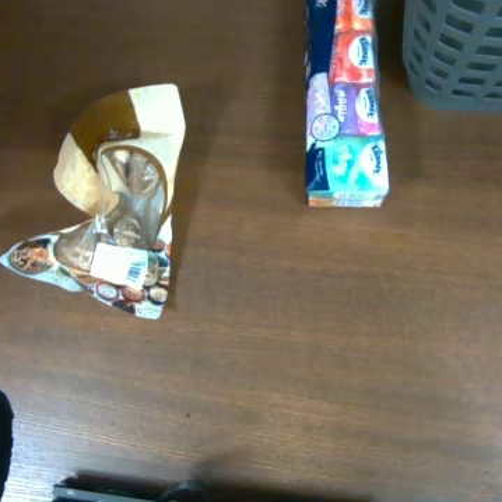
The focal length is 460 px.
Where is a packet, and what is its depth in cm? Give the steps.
Pixel: (104, 257)
Opposite edges: (79, 291), (151, 87)
Size in the image = √((151 - 79)² + (291 - 87)²) = 216 px
Real size ≈ 19.8 cm
Distance = focal length · real size / size in the image = 460 · 19.8 / 216 = 42.2 cm
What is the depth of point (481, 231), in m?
0.438
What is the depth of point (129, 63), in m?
0.504
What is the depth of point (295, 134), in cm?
47.2
